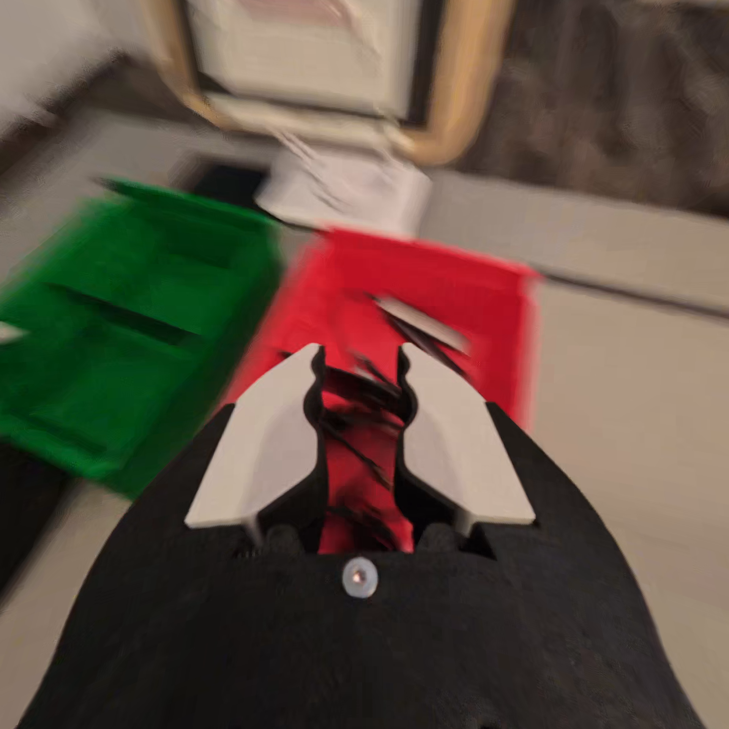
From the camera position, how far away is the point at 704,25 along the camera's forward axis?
7.013 ft

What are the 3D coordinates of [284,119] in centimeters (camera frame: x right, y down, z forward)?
(-8.7, -26.7, 33.2)

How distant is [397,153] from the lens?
324 millimetres

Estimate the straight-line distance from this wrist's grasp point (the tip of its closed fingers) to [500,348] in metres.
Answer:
0.224

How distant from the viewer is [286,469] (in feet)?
0.240

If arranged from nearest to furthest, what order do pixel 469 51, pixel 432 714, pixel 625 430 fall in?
pixel 432 714
pixel 469 51
pixel 625 430

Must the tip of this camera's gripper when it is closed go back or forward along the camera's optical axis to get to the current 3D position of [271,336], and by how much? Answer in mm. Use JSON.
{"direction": "forward", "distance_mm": 122}

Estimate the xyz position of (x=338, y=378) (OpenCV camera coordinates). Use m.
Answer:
(-0.022, 0.012, 0.258)

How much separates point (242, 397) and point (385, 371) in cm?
26.3

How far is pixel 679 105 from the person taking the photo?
1749mm

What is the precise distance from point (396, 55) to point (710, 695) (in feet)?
1.889

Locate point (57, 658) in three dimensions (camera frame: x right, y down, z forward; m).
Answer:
(-0.045, 0.043, 0.045)

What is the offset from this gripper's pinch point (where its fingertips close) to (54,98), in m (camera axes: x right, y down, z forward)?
(-2.168, -1.854, 1.998)

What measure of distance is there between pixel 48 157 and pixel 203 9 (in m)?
2.506

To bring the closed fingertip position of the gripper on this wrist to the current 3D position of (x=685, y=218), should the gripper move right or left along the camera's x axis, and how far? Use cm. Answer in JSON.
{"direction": "right", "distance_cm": 46.0}

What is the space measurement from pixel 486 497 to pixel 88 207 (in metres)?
0.705

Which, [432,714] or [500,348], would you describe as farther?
[500,348]

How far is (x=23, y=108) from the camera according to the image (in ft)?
6.600

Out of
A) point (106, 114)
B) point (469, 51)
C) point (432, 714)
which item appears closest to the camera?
point (432, 714)

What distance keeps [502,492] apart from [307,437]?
1.92 inches

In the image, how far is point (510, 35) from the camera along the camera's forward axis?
220.2cm

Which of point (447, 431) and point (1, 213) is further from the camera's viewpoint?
point (1, 213)

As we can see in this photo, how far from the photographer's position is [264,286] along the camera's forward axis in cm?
36.2

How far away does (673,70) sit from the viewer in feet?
6.259

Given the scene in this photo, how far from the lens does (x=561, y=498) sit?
0.067 metres

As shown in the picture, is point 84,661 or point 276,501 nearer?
point 84,661

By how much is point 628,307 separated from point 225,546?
1.601 ft
